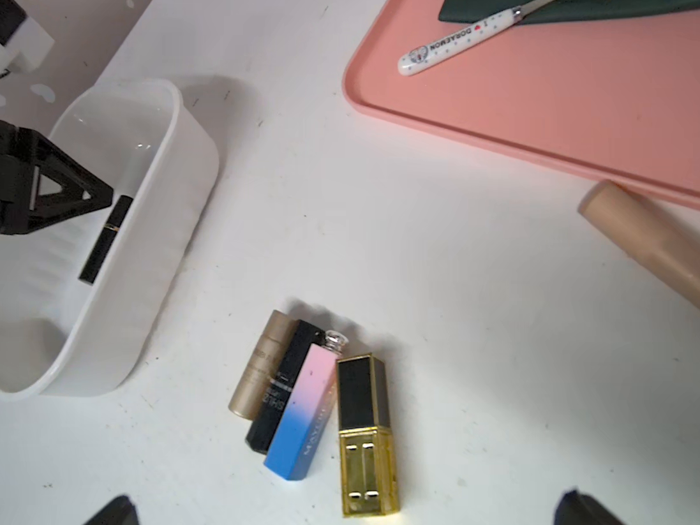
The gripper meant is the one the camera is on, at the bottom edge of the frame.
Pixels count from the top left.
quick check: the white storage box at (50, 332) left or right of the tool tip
Horizontally, the white storage box at (50, 332) is offset from the gripper to the left.

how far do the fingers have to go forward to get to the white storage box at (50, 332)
The approach-axis offset between the TCP and the white storage box at (50, 332) is 10.1in.

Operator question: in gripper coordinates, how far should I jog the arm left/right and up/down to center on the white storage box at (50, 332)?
Aligning the claw with the white storage box at (50, 332) in the gripper frame takes 10.7in to the left and 5.1in down.

